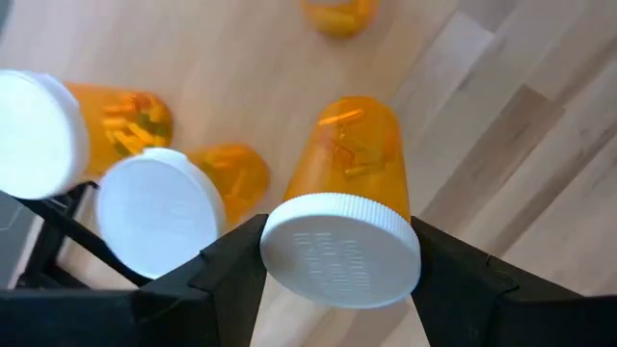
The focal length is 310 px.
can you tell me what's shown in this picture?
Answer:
a black gripper is holding an orange pill bottle with a white cap above a wooden surface, with more orange bottles nearby.
What is the distance between the camera and the medicine bottle at 349,208 in inches? A rough figure will do.
Answer:
3 in
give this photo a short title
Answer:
gripper holding a pill bottle
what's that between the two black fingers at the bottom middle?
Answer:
it's an orange pill bottle with a white cap.
Give me the depth of the point at 467,189. I need it in inches. A rough figure will do.
Answer:
12 in
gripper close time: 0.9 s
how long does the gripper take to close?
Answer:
it takes 0.9 s.
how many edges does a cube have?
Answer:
a cube has 12 edges.
what is distance of the point at 528,65 to the camera
I need it in inches. A rough figure will do.
Answer:
10 in
How far into the scene is the point at 473,150, counting from the camera in inches? A rough figure will do.
Answer:
11 in
